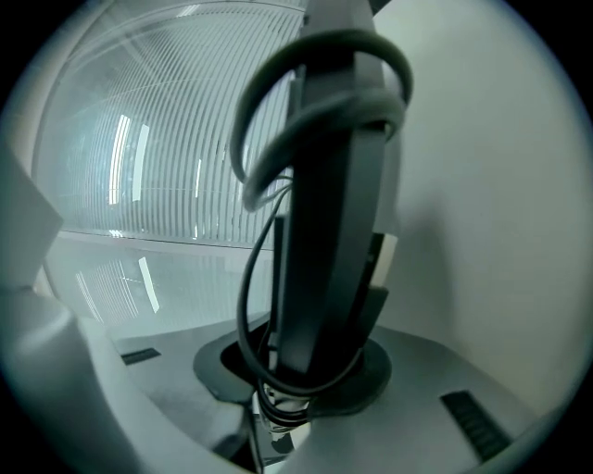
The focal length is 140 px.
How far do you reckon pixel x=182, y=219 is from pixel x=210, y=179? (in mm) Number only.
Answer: 146
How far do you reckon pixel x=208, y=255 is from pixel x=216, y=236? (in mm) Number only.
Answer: 67
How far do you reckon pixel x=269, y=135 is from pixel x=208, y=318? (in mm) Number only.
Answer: 651
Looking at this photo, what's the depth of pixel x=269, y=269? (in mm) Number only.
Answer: 442
